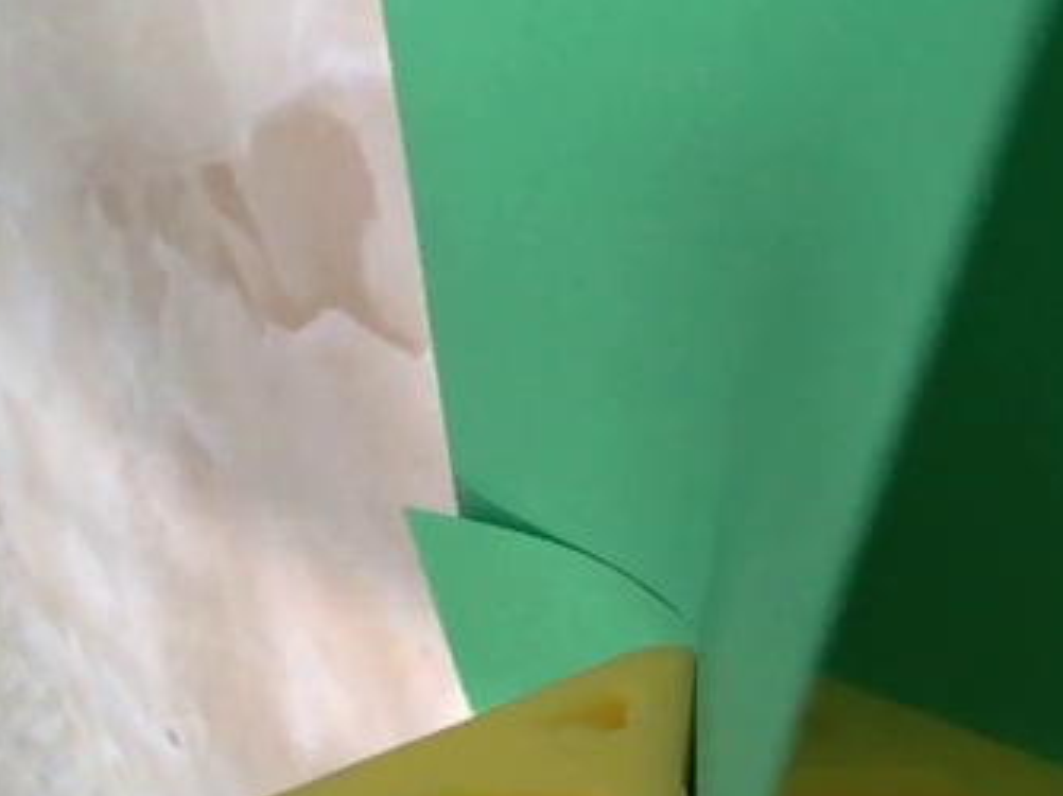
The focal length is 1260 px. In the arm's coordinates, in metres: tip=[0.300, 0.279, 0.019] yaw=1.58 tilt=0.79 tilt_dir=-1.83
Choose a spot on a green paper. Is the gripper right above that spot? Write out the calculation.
Green paper: pixel (536, 616)
Going straight down, the gripper lands at: (801, 641)
Offset right in the picture ≈ -0.034 m
Offset up in the picture ≈ -0.012 m
Picture right, in the arm's axes = (cos(yaw), sin(yaw)) = (cos(1.58), sin(1.58)) = (-0.009, 1.000)
Picture up, in the arm's axes = (-sin(yaw), cos(yaw)) = (-1.000, -0.009)
Move = offset right × picture right + offset up × picture up = -0.034 × (-0.009, 1.000) + (-0.012) × (-1.000, -0.009) = (0.012, -0.034) m
Goal = tip + move = (0.300, 0.279) + (0.012, -0.034) = (0.312, 0.245) m
Length of the move = √(0.012² + (-0.034)²) = 0.036 m
Lined up (within 0.02 m)? 0.036 ≥ 0.02, so no
